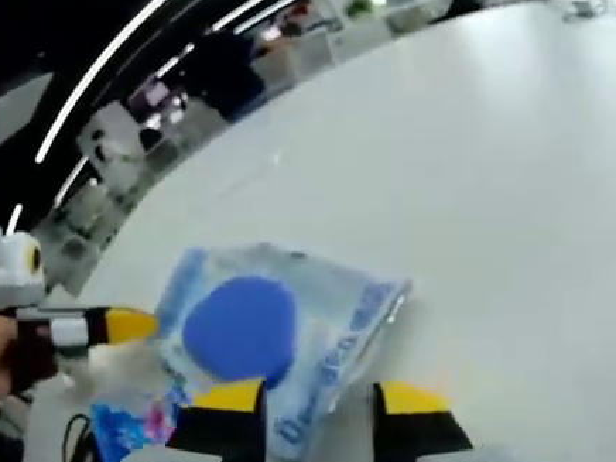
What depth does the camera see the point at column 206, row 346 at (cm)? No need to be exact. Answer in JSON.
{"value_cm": 19}
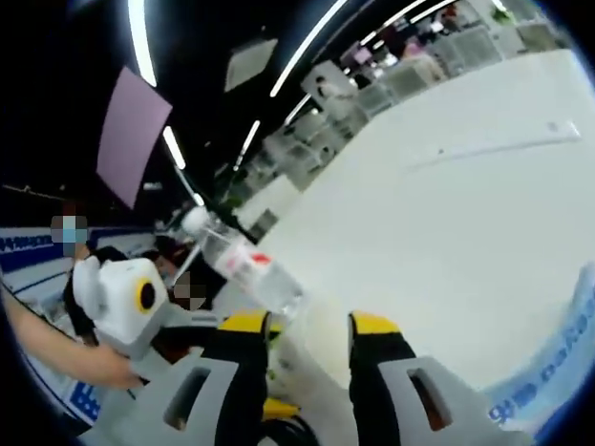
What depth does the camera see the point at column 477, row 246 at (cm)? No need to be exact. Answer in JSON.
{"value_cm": 12}
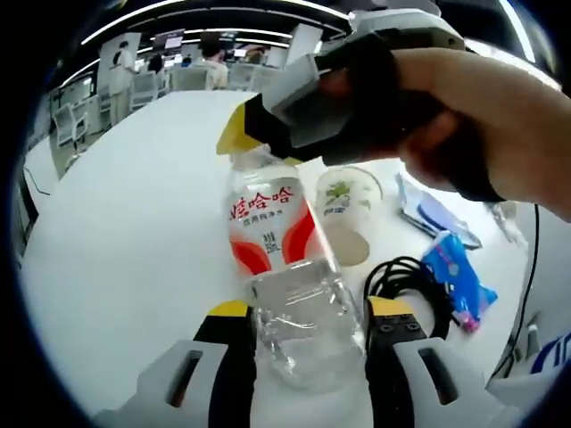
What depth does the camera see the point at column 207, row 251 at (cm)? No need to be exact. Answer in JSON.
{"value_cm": 15}
